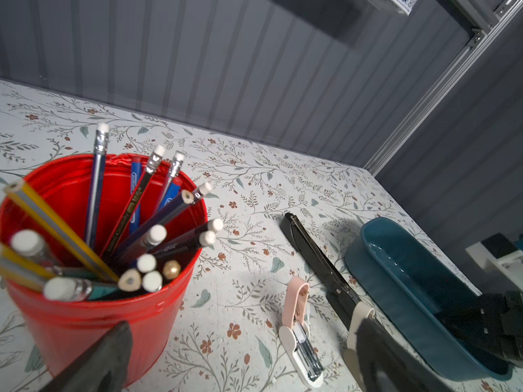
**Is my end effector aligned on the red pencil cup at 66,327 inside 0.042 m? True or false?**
False

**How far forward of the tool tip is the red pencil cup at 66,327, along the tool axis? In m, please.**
0.005 m

